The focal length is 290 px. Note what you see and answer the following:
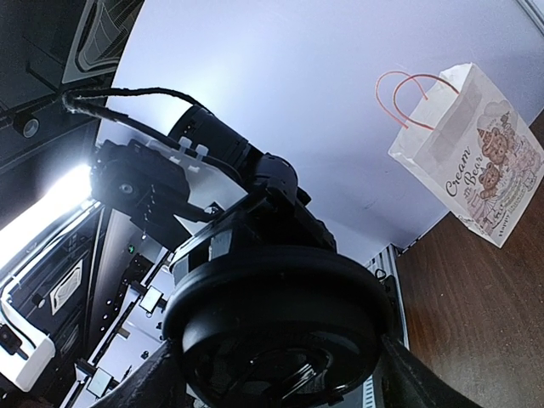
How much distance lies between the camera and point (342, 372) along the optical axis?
90 mm

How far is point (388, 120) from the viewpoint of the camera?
60.7 cm

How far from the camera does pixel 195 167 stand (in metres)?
0.162

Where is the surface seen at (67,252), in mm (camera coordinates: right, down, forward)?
(-2569, 630, 2875)

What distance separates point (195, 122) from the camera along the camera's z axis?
0.721ft

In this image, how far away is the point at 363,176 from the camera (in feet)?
2.268

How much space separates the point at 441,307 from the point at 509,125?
14.43 inches

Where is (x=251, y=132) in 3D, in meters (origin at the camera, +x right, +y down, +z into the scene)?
(-0.061, -0.168, 0.685)

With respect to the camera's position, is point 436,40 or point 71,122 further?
point 71,122

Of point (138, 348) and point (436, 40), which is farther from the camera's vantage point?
point (138, 348)

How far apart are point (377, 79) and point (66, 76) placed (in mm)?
2136

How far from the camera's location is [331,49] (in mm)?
551

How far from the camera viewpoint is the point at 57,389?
3.318m

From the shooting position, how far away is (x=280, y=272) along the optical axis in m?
0.085

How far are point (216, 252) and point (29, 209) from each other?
702 mm

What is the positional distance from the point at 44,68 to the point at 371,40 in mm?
2277

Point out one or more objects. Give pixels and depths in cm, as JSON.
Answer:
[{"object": "round black lid", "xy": [280, 306], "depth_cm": 7.8}]

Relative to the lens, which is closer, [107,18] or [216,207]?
[216,207]
